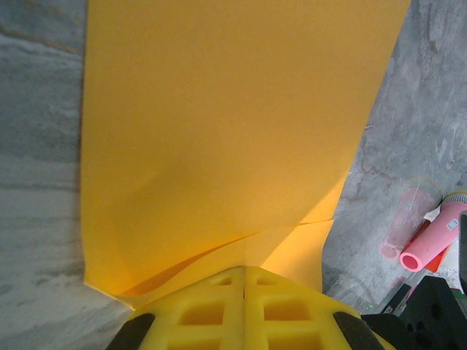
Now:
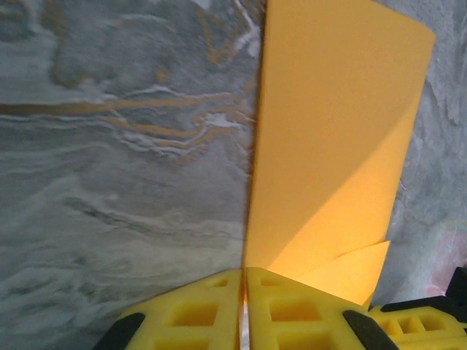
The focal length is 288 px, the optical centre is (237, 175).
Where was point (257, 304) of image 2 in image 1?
on the gripper
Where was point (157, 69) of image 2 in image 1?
out of view
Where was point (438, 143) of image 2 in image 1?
[413, 71]
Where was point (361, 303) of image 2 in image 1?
[298, 276]
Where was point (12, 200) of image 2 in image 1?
out of view
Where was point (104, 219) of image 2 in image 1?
out of view
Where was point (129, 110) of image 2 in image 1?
out of view
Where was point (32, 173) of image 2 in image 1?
out of view
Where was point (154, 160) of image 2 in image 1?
out of view
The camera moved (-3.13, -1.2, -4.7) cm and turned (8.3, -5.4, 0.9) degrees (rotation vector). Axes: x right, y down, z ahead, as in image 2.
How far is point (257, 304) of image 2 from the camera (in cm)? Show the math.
Same point in image 1: it moves with the camera, so can't triangulate
Estimated depth ~ 6.6 cm
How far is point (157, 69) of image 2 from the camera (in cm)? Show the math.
Same point in image 1: out of view, so can't triangulate
Estimated depth ~ 6.2 cm
